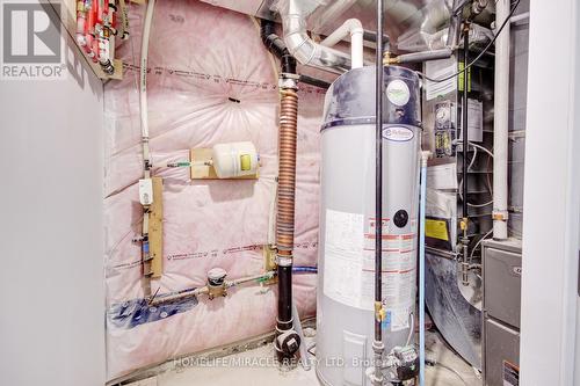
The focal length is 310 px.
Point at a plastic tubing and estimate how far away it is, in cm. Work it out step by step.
Location: (421, 270)
Edges: (421, 384), (423, 152)
Size in pixels = √((423 - 421)² + (384 - 152)²) = 232 px
True size ≈ 104.4 cm
Distance = focal length × true size / size in pixels = 310 × 104.4 / 232 = 139.5 cm
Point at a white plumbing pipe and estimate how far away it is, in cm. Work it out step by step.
Location: (354, 41)
Edges: (342, 23), (361, 66)
Size in pixels = √((361 - 342)² + (66 - 23)²) = 47 px
True size ≈ 22.9 cm
Distance = focal length × true size / size in pixels = 310 × 22.9 / 47 = 151.0 cm
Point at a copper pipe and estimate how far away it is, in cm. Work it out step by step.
Location: (287, 170)
Edges: (284, 254), (289, 88)
Size in pixels = √((289 - 284)² + (254 - 88)²) = 166 px
True size ≈ 95.7 cm
Distance = focal length × true size / size in pixels = 310 × 95.7 / 166 = 178.7 cm
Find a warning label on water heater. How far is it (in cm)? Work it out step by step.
Location: (362, 266)
Edges: (326, 211), (410, 313)
Size in pixels = √((410 - 326)² + (313 - 211)²) = 132 px
True size ≈ 59.4 cm
Distance = focal length × true size / size in pixels = 310 × 59.4 / 132 = 139.5 cm
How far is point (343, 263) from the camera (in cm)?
141.8
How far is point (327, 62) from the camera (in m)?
1.72
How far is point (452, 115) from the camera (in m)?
1.83
